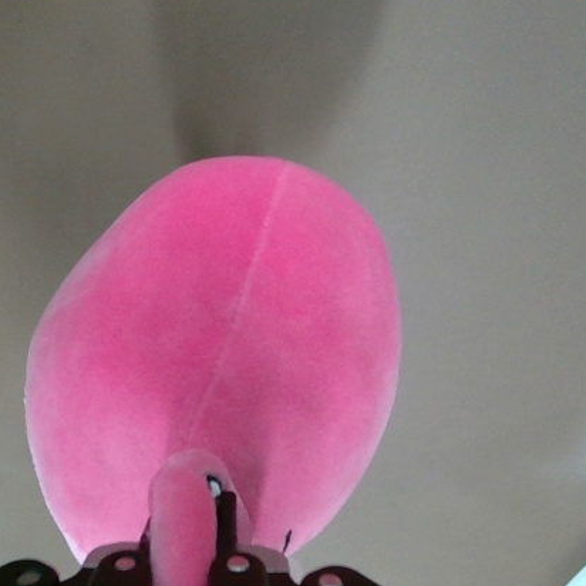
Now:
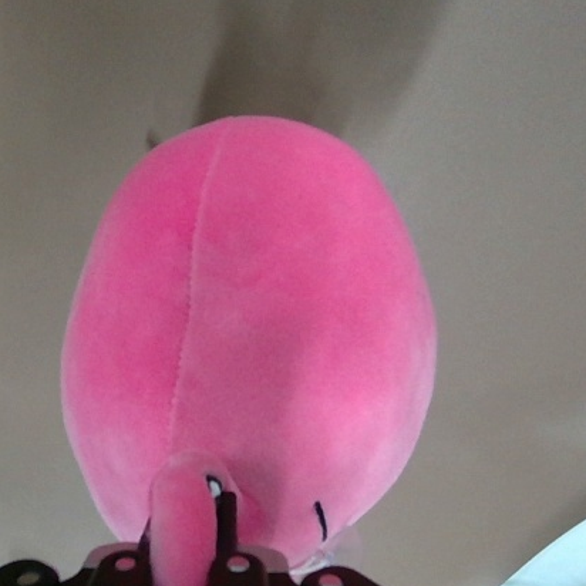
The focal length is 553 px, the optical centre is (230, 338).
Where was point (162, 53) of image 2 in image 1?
[133, 186]
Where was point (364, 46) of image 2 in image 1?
[303, 162]
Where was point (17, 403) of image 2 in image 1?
hidden
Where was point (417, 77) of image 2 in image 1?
[353, 181]
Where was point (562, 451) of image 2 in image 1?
[560, 489]
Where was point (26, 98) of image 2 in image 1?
[24, 234]
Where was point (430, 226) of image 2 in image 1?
hidden
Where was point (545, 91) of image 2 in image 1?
[466, 181]
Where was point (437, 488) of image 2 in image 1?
[448, 535]
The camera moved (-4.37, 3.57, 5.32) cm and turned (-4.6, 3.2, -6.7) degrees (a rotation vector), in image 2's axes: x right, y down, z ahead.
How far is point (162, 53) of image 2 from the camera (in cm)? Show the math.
In image 1: (133, 186)
Lens distortion: small
Corrected for the turn = (133, 186) rotated by (4.6, -3.2, 6.7) degrees = (120, 123)
Shift in y = 123 - 53 = 70 px
Pixels from centre = 123 - 338 = -215 px
Depth = (focal length * move down - pixels from centre * move ahead) / shift = (553 * 3.57 - (-215) * 5.32) / 70 = (1974.21 - (-1143.8)) / 70 = 3118.01 / 70 = 44.5 cm
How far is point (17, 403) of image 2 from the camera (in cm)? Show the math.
In image 1: hidden, so can't triangulate
Depth by eye: about 71.1 cm
